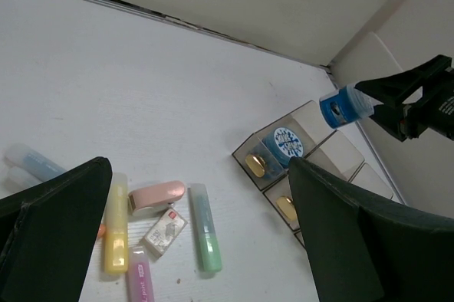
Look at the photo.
If you convert top-origin pixel y to y-up coordinates using y' = height - y, which has the smaller y', the green highlighter at (x=199, y=198) or the pink highlighter at (x=141, y=293)?
the pink highlighter
Would telling the robot to swing its gripper leftward in the camera frame send it toward it or away from it, with respect to the pink highlighter at (x=141, y=293)?
toward it
